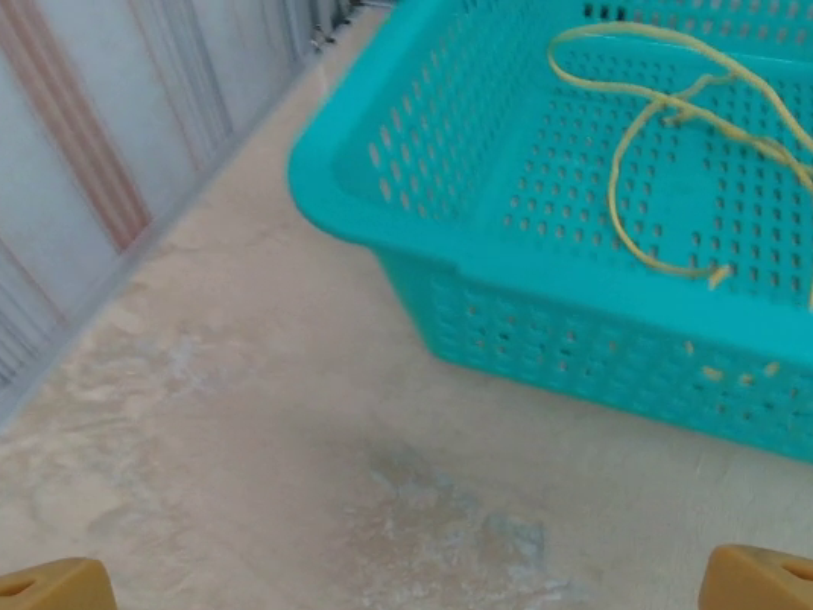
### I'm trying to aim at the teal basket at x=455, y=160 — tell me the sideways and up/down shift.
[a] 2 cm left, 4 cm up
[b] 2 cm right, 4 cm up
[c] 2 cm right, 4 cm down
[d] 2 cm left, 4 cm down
b

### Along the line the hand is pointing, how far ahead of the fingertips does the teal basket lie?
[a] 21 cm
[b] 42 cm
a

